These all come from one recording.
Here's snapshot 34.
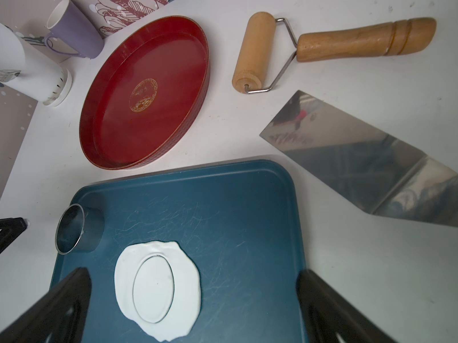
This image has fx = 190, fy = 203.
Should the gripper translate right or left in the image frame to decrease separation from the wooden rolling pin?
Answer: right
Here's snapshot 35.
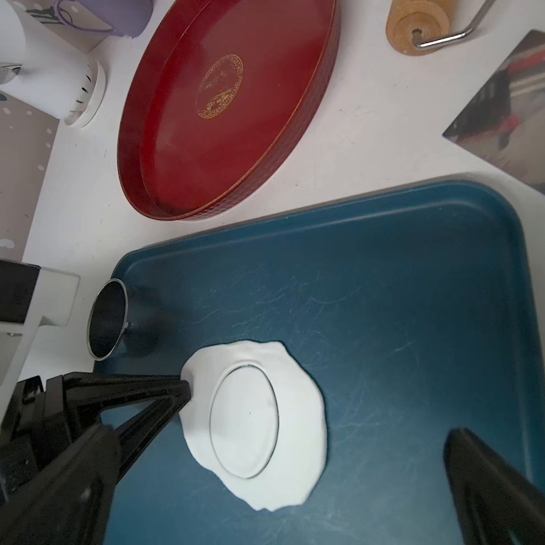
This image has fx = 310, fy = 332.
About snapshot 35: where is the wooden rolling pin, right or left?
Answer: right
